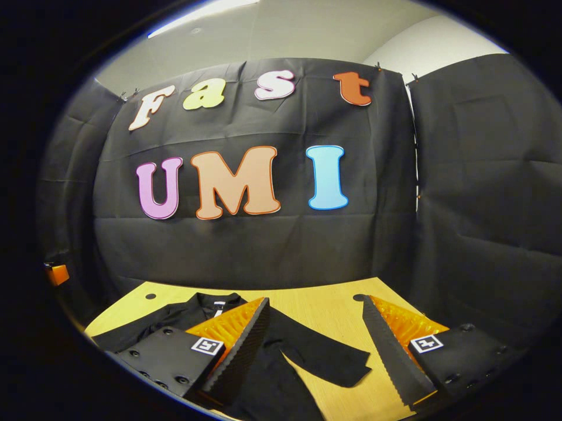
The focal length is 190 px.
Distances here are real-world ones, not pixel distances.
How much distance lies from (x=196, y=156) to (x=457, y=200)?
1.145 metres

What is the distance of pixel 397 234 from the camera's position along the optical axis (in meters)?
0.749

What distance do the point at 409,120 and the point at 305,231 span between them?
0.868m

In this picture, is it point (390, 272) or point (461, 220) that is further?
point (390, 272)

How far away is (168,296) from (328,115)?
1.100 meters

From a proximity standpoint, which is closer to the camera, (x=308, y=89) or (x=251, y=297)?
(x=251, y=297)

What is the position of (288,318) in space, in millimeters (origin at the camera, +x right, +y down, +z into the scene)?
(9, 347, 472)

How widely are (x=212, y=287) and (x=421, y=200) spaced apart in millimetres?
1089

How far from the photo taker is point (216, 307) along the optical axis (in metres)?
0.527

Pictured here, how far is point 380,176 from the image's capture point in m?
0.740

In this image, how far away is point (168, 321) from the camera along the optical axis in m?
0.423

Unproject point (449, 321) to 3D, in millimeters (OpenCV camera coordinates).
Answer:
(803, 610, 507)

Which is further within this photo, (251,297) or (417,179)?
(417,179)

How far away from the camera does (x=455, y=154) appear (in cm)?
54.7

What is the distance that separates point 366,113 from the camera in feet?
2.547

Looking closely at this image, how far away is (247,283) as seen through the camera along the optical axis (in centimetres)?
74.6

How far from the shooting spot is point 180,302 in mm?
562

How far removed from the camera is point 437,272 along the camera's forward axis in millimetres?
651

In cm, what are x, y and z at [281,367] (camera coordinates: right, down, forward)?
(-1.9, 35.7, 26.6)

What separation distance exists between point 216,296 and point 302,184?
1.924 feet

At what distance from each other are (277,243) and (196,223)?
1.160ft
